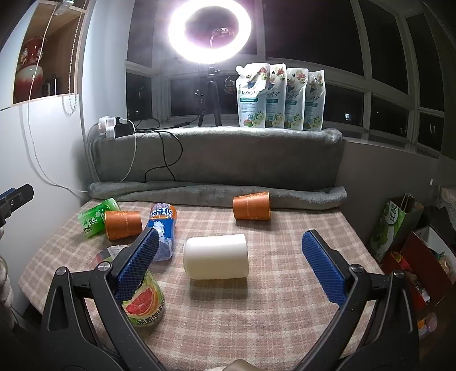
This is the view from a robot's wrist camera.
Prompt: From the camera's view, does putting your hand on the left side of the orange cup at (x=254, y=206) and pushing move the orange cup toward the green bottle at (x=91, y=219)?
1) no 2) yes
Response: 1

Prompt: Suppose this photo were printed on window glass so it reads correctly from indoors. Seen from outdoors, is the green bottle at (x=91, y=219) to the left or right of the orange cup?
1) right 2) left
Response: 1

